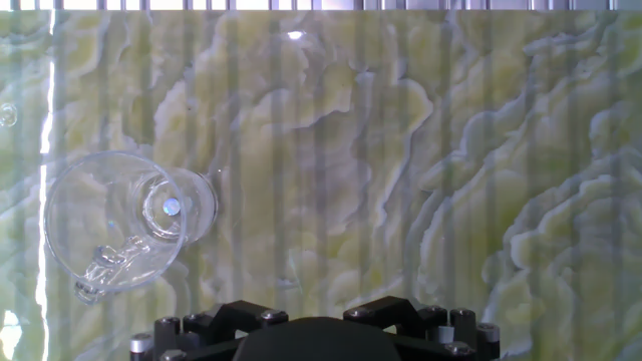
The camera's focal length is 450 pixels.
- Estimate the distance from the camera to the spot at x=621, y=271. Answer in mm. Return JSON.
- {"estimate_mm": 436}
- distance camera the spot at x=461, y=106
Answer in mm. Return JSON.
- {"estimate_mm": 431}
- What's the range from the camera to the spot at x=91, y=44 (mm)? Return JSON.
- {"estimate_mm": 423}
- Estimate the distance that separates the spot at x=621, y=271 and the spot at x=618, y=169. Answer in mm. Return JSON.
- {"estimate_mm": 97}
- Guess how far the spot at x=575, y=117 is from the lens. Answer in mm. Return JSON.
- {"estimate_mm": 434}
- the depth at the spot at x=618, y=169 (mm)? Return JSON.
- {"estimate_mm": 436}
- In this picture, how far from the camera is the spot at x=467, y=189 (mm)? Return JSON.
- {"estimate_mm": 432}
